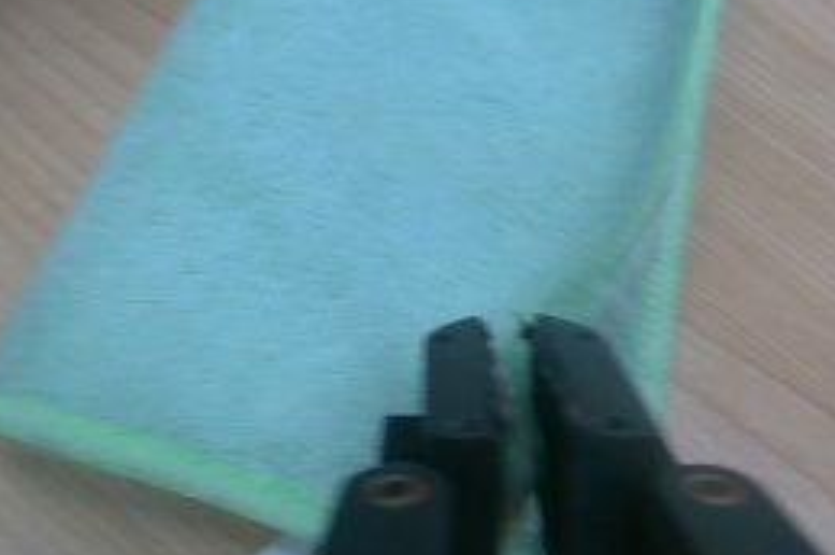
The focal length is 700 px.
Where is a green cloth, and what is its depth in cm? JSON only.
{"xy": [378, 175], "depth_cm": 15.4}
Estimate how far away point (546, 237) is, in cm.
14.6
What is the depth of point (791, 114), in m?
0.16
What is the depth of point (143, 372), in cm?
12.7
